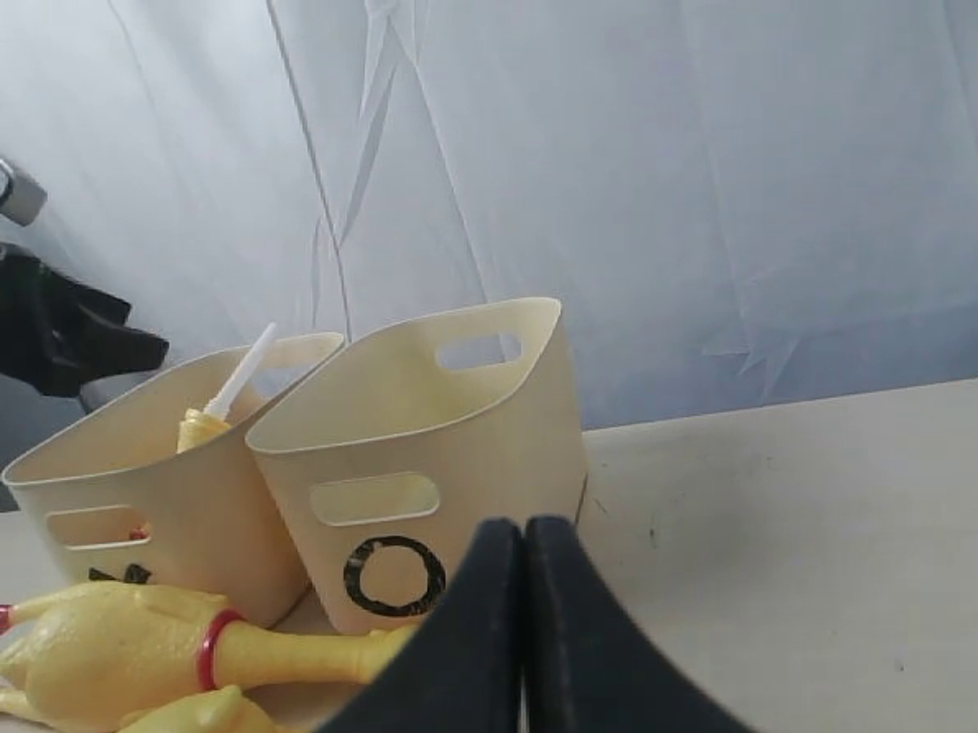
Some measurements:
**Would a move to the left bring the gripper in line with the small rubber chicken @ (110, 650)? Answer yes or no.**
Yes

**Gripper vs the small rubber chicken @ (110, 650) in the camera picture: move up or move down to point straight at it?**
down

**How far ahead of your fingertips is the small rubber chicken @ (110, 650), counting only the way the gripper faces in centimetres? Digits only.**
27.1

